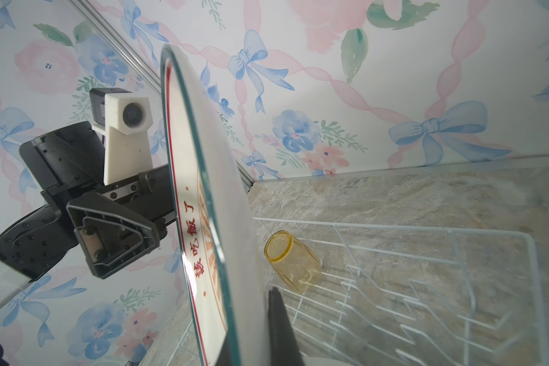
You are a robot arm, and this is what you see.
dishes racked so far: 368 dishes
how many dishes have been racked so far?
368 dishes have been racked so far.

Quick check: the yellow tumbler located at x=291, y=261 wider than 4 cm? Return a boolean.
true

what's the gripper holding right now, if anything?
it's holding a white plate with a dark green rim and red writing on it.

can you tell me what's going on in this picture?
a gripper holds a white plate upright by a white wire dish rack with a yellow see-through cup in it, with another robot arm on the left and flowery, bow-patterned wallpaper behind.

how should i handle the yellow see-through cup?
grip it gently around the sides and don't squeeze hard, since it may be breakable.

